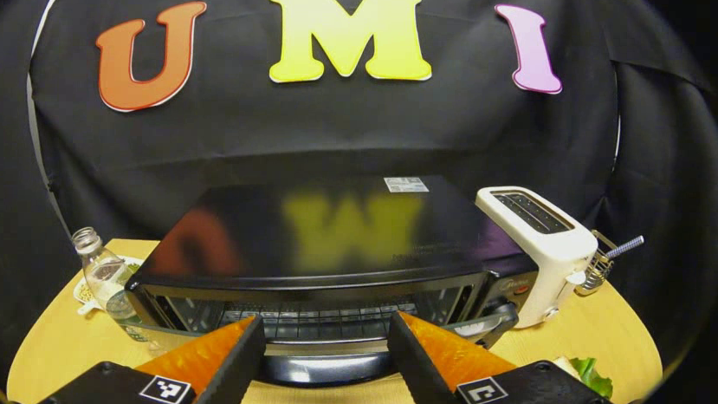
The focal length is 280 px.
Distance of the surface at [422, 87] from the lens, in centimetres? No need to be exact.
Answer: 52 centimetres
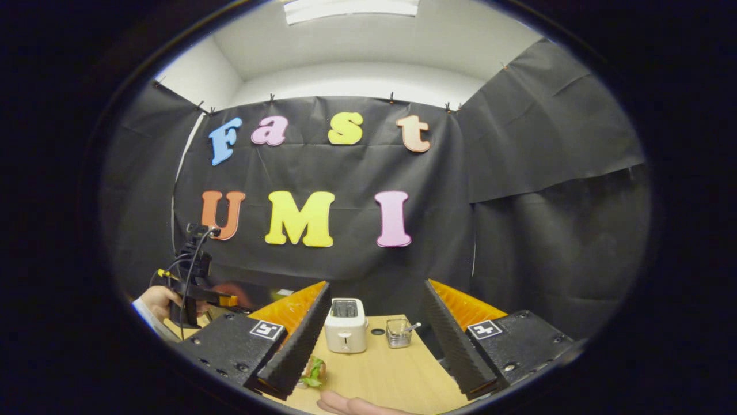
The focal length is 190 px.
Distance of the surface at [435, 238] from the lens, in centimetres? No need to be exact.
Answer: 91 centimetres
